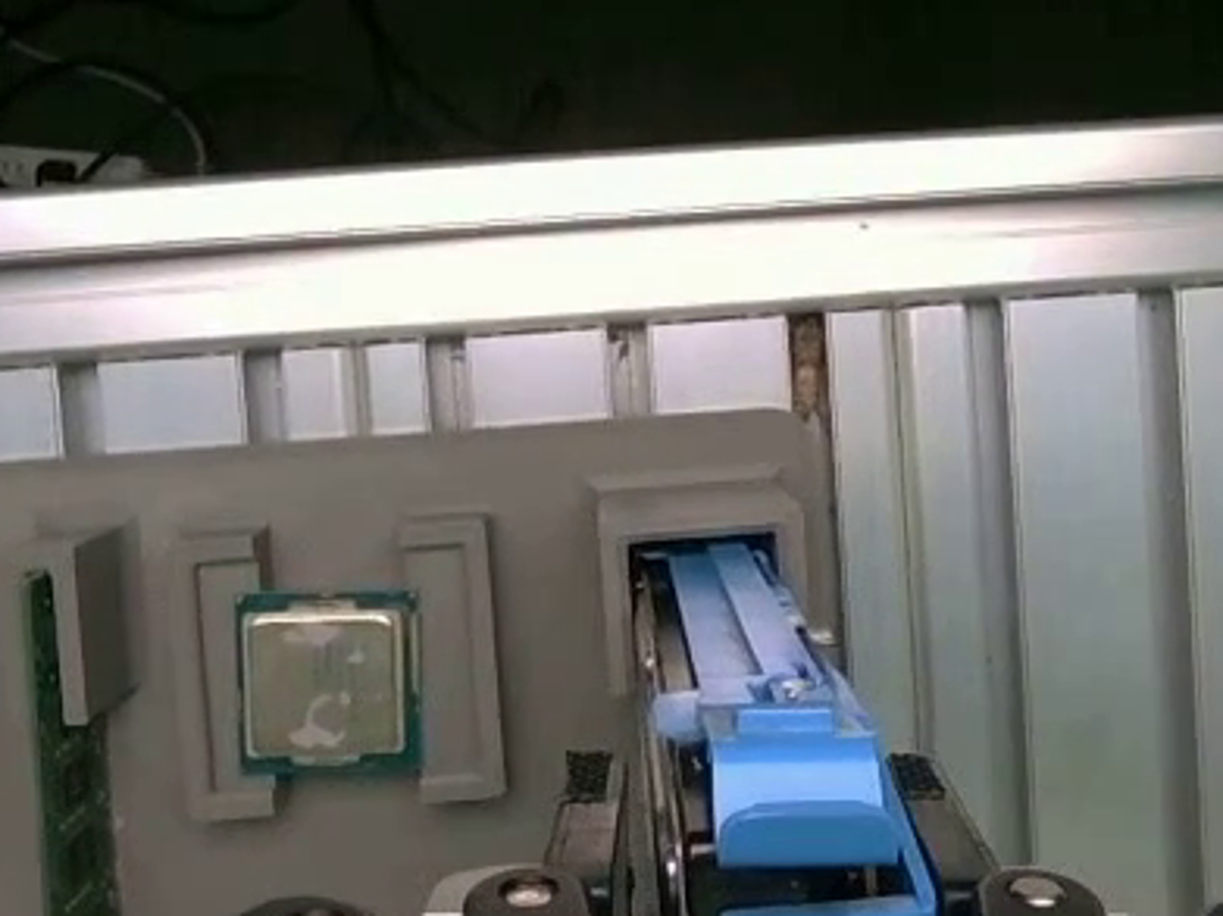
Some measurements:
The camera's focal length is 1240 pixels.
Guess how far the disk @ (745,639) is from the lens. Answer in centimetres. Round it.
It's about 18 cm away.
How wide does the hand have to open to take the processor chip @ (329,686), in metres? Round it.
It measures about 0.04 m.
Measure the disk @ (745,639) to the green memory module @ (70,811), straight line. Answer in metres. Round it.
The distance is about 0.16 m.
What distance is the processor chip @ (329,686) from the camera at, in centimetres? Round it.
The camera is 25 cm from the processor chip @ (329,686).
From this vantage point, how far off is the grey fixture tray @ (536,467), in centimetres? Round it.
It's about 27 cm away.
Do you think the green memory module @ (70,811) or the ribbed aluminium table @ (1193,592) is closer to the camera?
The closer one is the green memory module.
